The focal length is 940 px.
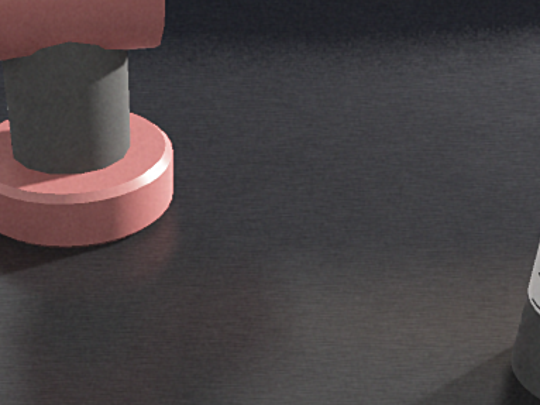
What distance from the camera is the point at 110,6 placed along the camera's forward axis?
0.465 meters

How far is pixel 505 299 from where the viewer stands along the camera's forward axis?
0.495 m

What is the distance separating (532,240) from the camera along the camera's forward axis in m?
0.545

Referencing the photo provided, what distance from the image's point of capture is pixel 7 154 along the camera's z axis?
20.95 inches

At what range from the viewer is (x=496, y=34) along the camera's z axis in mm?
819

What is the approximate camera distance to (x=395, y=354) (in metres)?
0.451

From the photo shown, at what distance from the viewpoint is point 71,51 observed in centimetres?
48.0

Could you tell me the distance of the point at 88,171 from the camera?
518 mm
